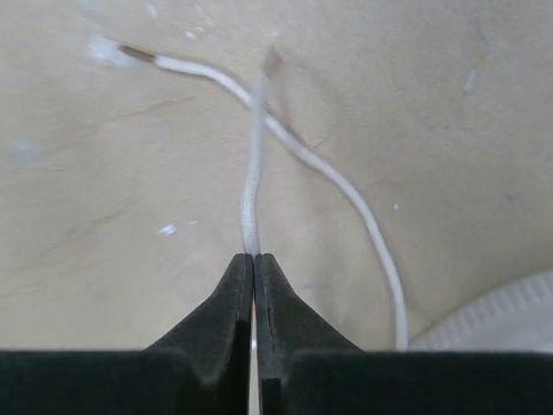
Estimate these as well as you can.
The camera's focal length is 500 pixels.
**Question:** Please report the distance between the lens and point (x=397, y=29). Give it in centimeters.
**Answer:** Measured from the camera, point (x=397, y=29) is 20.9 cm away.

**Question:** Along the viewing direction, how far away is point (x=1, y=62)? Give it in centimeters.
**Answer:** From the lens, point (x=1, y=62) is about 23.3 cm away.

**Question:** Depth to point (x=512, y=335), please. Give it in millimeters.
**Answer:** In camera coordinates, point (x=512, y=335) has a depth of 196 mm.

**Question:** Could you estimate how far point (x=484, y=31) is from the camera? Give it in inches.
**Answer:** Point (x=484, y=31) appears at a camera distance of 8.1 in.

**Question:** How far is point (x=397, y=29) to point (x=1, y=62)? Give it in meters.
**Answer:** distance from point (x=397, y=29) to point (x=1, y=62) is roughly 0.185 m

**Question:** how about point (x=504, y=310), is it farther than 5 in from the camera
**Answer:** yes

